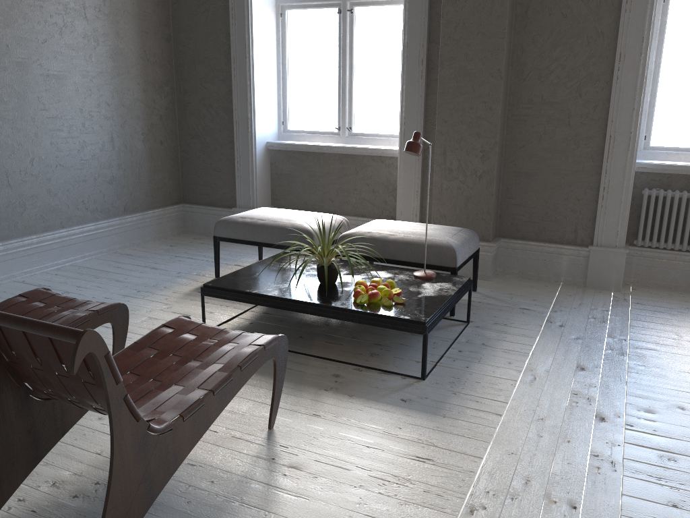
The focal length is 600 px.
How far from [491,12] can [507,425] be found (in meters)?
2.86

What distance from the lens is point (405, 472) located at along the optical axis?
214 centimetres

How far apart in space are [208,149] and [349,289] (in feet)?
9.49

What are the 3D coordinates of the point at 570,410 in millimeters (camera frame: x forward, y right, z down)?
(2598, 869, 659)

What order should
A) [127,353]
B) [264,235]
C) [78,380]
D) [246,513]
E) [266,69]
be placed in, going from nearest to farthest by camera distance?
1. [78,380]
2. [246,513]
3. [127,353]
4. [264,235]
5. [266,69]

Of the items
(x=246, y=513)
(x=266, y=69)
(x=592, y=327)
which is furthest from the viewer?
(x=266, y=69)

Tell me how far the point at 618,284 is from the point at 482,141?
1.41 metres

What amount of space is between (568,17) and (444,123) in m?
1.07

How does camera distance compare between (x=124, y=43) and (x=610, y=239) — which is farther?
(x=124, y=43)

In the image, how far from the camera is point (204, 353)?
227 centimetres

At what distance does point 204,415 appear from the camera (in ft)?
6.50

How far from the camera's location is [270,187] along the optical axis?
5.57 m

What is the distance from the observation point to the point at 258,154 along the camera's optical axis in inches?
210

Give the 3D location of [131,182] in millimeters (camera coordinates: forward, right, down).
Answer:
(5136, -2063, -658)

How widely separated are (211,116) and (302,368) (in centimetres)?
324

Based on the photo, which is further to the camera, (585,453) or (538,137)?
(538,137)

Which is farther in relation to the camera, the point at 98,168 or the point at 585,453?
the point at 98,168

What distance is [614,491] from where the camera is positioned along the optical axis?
206 centimetres

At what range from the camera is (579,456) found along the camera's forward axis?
2.26 m

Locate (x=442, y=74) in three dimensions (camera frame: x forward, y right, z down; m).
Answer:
(4.28, 0.51, -1.32)

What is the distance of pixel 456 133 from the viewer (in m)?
4.34

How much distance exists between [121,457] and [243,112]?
4.02 metres

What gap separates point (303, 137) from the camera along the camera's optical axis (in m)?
5.48
